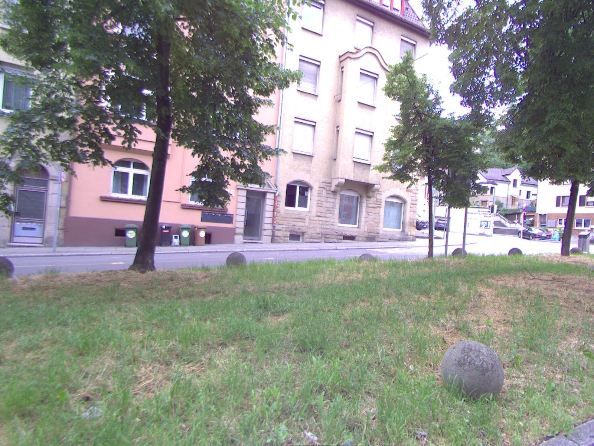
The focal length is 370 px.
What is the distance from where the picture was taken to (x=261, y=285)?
20.8ft

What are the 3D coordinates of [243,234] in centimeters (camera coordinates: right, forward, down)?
(-268, 1889, 58)

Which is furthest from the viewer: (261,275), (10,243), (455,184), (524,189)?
(524,189)

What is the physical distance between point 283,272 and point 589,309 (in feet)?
17.0

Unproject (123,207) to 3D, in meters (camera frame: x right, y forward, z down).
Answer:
(-7.42, 16.24, -0.61)

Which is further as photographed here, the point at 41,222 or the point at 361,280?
the point at 41,222

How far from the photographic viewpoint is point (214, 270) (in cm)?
878

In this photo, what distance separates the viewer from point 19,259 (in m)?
11.7

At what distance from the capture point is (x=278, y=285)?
20.4 ft

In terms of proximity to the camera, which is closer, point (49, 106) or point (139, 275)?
point (49, 106)

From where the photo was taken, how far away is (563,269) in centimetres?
853

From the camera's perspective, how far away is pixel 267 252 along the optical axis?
1527 centimetres

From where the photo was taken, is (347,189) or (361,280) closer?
(361,280)

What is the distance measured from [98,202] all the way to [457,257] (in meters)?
14.3

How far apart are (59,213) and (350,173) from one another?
1367 cm

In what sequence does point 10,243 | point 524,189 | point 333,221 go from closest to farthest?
1. point 10,243
2. point 333,221
3. point 524,189

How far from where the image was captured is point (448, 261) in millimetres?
9746

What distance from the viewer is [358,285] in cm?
593

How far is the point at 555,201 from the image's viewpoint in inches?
1987

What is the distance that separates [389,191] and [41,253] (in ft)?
57.9

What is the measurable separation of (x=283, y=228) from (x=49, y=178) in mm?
10187

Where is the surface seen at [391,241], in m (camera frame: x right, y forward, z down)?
(5.61, 21.30, 1.05)

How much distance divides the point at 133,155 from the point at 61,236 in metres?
4.18
